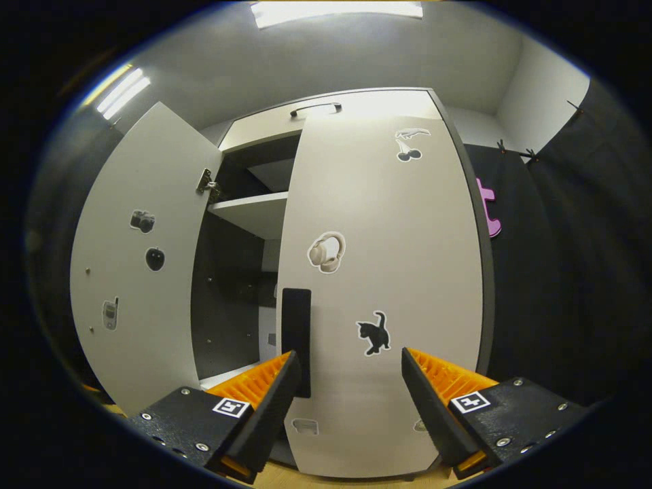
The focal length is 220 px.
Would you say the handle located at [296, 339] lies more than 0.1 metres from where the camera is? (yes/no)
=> yes
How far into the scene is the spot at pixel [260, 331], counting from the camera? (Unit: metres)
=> 0.559 metres
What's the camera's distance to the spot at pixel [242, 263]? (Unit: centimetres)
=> 53.2 centimetres
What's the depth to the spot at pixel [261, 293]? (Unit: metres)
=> 0.585 metres
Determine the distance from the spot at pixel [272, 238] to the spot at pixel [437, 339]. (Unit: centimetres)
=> 51.8 centimetres
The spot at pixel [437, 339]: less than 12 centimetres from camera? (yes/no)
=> no
